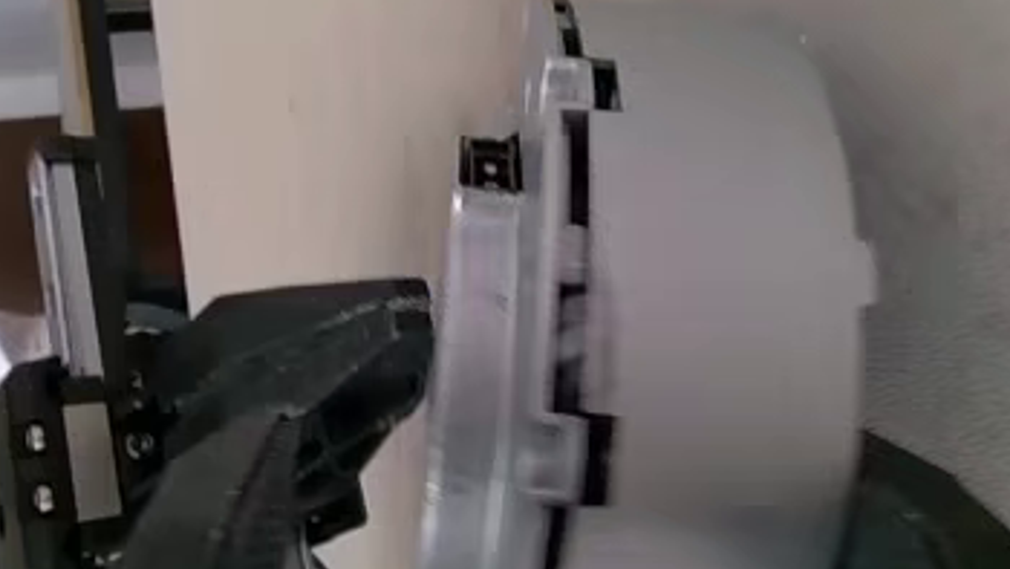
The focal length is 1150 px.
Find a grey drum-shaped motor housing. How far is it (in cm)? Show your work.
Pixel: (694, 391)
Edge pixels: (433, 380), (857, 424)
Span in pixels = sqrt((857 - 433)^2 + (424 - 380)^2) = 426 px
Physical span ≈ 3.3 cm
Distance from the camera = focal length * physical span / span in pixels = 1150 * 3.3 / 426 = 8.9 cm
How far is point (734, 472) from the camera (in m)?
0.09
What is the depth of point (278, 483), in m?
0.09
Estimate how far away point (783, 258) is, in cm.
8.9
